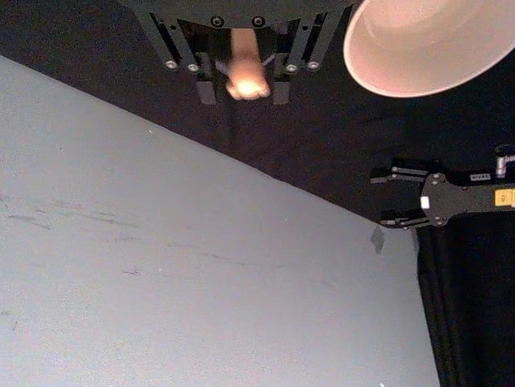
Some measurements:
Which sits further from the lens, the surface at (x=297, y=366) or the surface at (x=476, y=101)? surface at (x=297, y=366)
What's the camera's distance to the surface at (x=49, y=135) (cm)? 38.2
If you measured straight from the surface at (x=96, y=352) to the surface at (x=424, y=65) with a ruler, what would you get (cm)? 45.2
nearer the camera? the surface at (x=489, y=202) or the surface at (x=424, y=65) surface at (x=424, y=65)
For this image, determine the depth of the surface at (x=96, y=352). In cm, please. 35.1
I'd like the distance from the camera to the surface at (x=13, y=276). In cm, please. 32.3
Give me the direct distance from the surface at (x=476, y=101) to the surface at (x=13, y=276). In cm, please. 57.2
